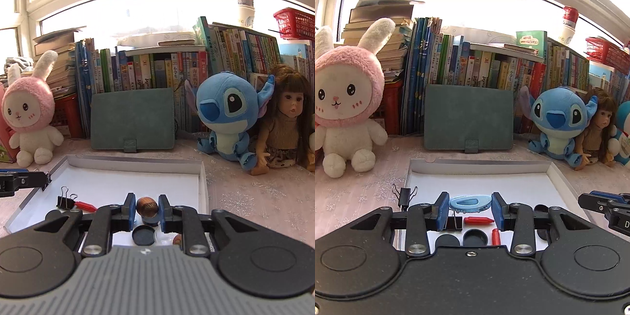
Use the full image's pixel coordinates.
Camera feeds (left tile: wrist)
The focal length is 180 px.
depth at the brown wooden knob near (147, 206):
5.2in
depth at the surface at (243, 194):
11.5in
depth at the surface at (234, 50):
15.3in
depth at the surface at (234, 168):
14.1in
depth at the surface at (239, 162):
14.7in
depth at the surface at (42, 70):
13.6in
